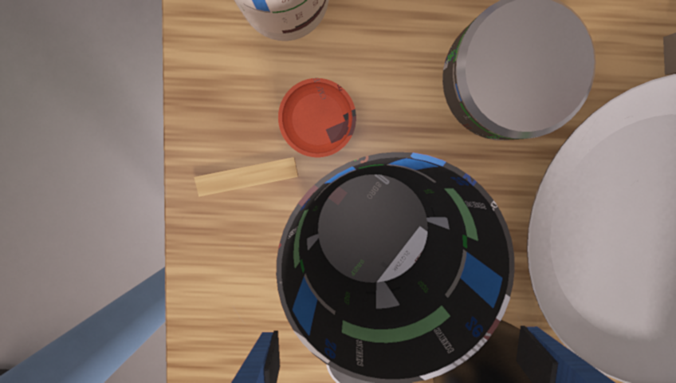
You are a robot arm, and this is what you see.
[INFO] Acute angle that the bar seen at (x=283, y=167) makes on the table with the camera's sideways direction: 11°
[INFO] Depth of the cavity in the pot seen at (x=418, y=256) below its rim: 91 mm
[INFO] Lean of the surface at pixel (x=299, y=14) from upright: 0°
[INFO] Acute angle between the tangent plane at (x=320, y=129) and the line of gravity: 90°
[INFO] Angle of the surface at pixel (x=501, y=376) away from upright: 3°
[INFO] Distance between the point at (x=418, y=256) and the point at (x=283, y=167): 116 mm
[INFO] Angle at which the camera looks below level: 84°
